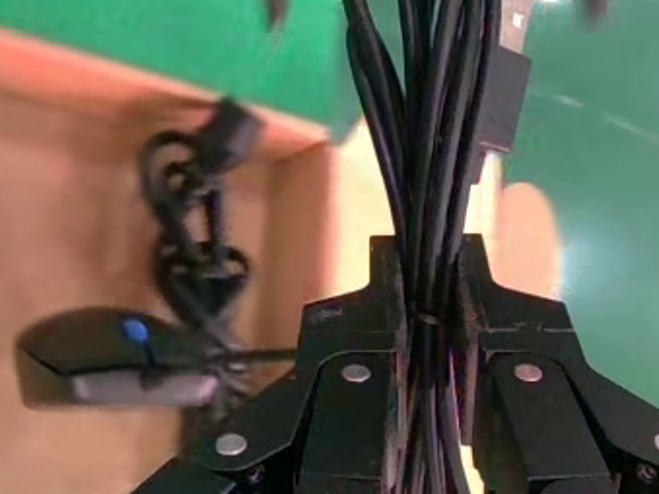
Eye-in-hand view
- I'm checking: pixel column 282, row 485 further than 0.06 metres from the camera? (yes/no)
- yes
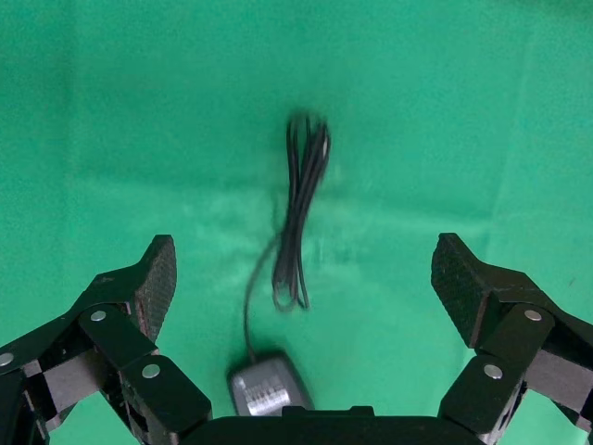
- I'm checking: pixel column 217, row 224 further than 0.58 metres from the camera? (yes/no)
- no
